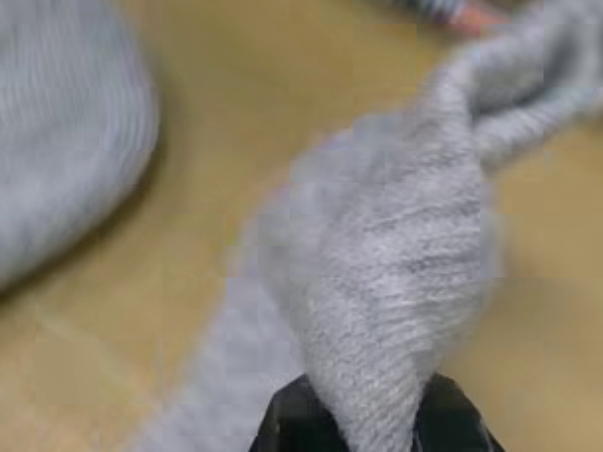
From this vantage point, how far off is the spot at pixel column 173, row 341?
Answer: 13.6cm
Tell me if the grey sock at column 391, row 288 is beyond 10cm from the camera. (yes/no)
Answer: No
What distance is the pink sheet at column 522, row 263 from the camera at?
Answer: No pink sheet in this image
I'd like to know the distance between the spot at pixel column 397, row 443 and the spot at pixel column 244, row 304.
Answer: 6.0cm
